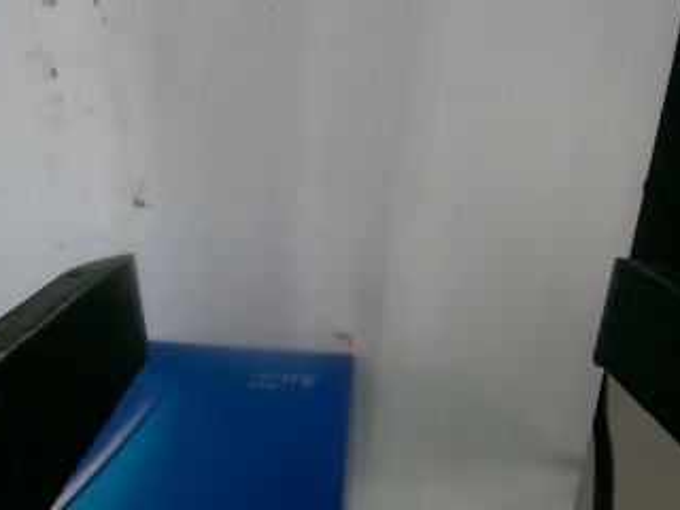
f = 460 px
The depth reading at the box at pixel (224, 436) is 8 inches.
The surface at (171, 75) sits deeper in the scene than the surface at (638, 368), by 5 inches.
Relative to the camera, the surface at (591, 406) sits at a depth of 11 inches.
